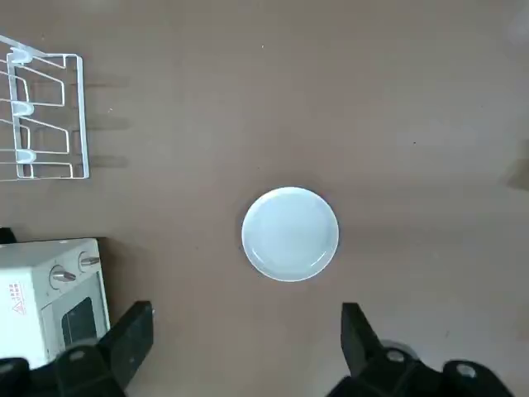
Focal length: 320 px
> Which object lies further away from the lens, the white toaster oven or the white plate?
white plate
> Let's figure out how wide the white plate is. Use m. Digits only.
0.182
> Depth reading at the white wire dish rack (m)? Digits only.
0.609
